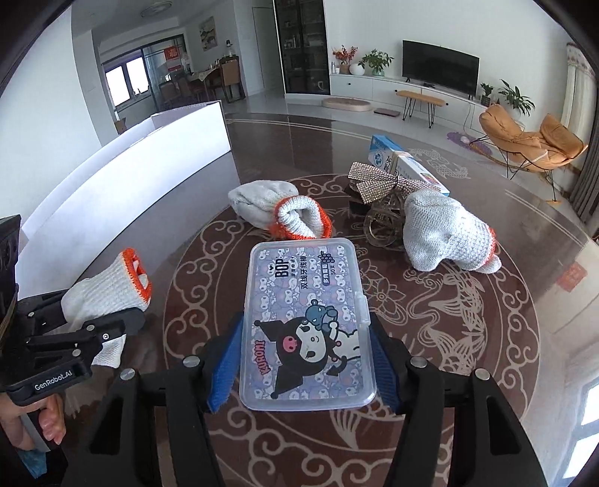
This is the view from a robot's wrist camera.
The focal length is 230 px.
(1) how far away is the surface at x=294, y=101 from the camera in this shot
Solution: around 271.6 centimetres
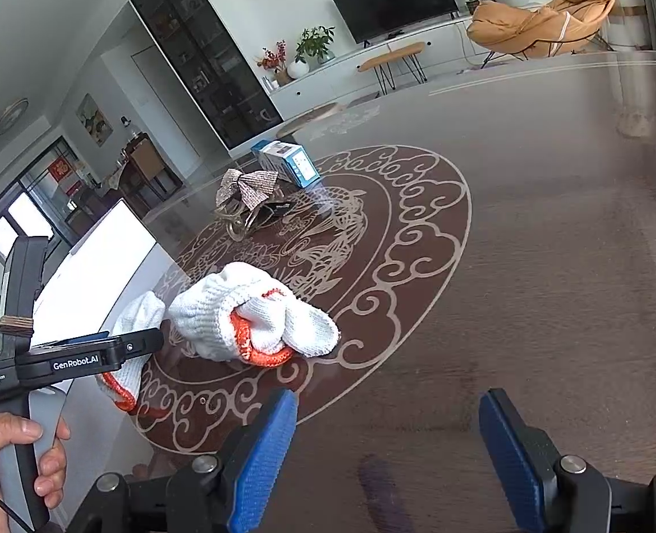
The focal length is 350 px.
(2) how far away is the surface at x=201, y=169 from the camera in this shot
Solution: around 422.1 centimetres
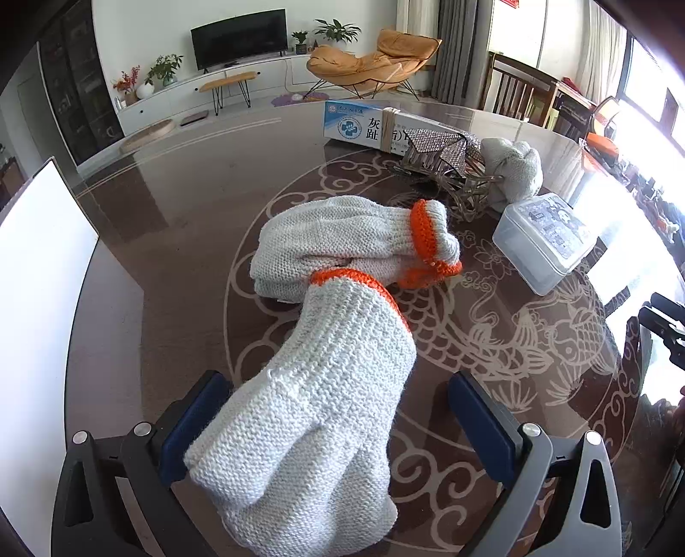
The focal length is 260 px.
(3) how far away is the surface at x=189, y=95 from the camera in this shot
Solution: around 160.6 centimetres
